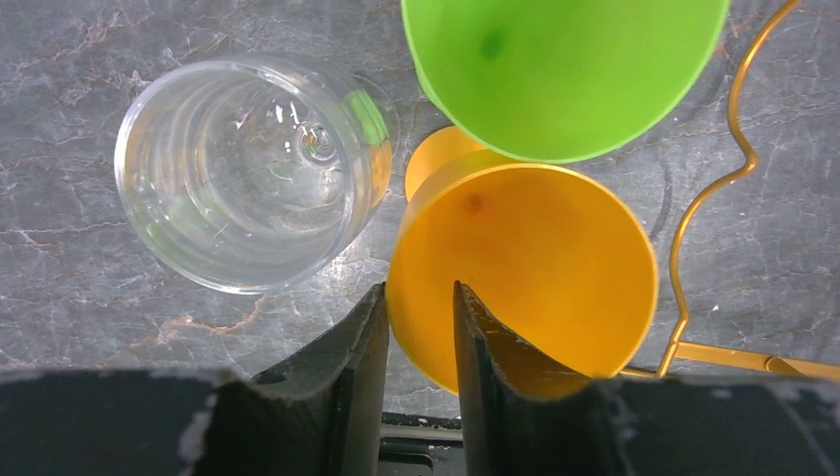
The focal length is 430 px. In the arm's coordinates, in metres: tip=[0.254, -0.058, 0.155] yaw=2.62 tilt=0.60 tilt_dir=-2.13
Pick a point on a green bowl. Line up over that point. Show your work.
Green bowl: at (610, 57)
Spot straight below the gripper: (420, 286)
Gap right in the image ~ 0.063 m
Gap up in the image ~ 0.078 m
Image right, in the arm's axes = (cos(yaw), sin(yaw)) = (cos(2.62), sin(2.62)) = (-0.867, 0.498)
Image up, in the arm's axes = (-sin(yaw), cos(yaw)) = (-0.498, -0.867)
Move = gap right * image right + gap up * image up = 0.063 * (-0.867, 0.498) + 0.078 * (-0.498, -0.867) = (-0.093, -0.036) m
Target = tip + move = (0.254, -0.058) + (-0.093, -0.036) = (0.161, -0.094) m
Length of the move = sqrt((-0.093)**2 + (-0.036)**2) = 0.100 m
Lined up already (within 0.02 m)? 0.100 >= 0.02, so no
